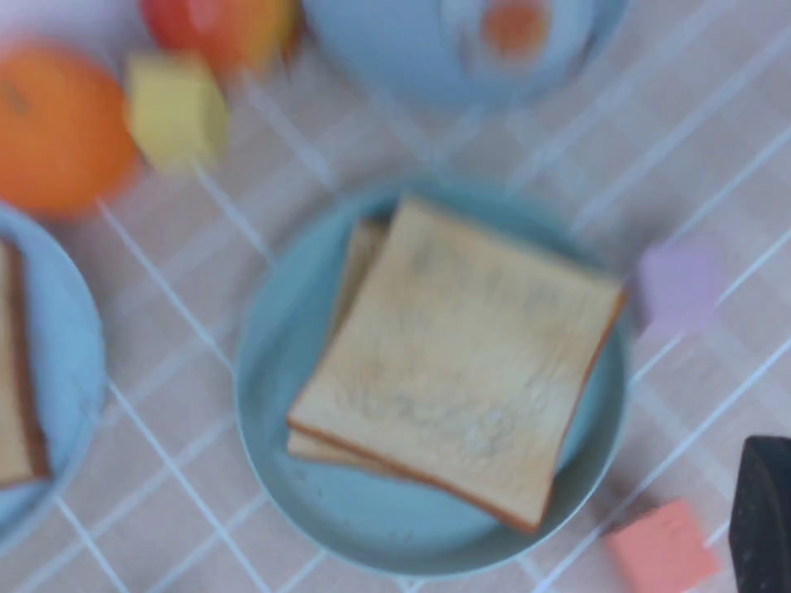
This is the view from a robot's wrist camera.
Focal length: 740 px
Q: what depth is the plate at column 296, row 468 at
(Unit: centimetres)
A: 33.3
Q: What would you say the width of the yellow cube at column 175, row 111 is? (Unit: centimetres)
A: 4.7
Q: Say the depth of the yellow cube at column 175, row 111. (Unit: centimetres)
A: 35.1
